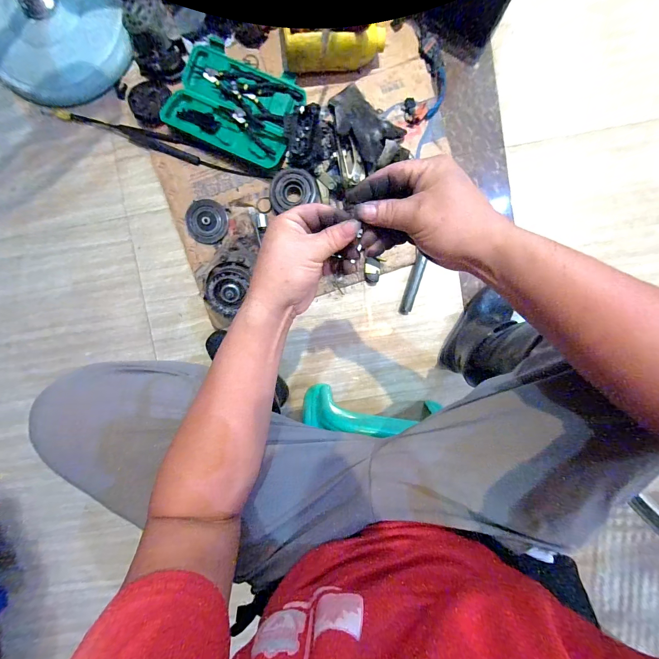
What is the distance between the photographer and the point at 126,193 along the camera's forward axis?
30.07 inches

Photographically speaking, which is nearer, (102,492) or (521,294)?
(521,294)

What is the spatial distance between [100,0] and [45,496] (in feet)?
4.230

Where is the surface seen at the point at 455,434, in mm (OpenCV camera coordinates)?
(159, 132, 372)

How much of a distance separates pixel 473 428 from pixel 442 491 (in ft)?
0.282

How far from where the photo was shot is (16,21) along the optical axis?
719mm

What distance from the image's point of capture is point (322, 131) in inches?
27.67

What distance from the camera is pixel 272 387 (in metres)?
0.307

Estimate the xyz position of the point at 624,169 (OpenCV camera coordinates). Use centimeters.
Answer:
(71.0, -38.5, 70.8)

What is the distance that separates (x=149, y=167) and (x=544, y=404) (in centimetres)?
96.0

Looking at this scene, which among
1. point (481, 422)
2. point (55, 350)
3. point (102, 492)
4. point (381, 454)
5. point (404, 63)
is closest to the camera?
point (102, 492)

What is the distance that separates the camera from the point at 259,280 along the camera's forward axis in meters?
0.263

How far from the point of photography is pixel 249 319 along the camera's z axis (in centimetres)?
26.3

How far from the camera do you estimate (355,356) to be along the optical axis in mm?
753

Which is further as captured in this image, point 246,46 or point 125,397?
point 246,46

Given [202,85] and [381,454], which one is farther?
[202,85]

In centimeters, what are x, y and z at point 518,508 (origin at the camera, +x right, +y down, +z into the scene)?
(21.8, 20.7, 34.1)

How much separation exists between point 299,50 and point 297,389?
76.9cm

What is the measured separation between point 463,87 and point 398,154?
0.263 meters

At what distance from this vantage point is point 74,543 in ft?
2.958

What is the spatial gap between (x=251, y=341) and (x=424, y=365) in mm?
590

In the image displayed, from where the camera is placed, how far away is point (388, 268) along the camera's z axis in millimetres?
721

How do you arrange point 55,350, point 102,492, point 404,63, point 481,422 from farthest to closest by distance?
point 55,350 → point 404,63 → point 481,422 → point 102,492
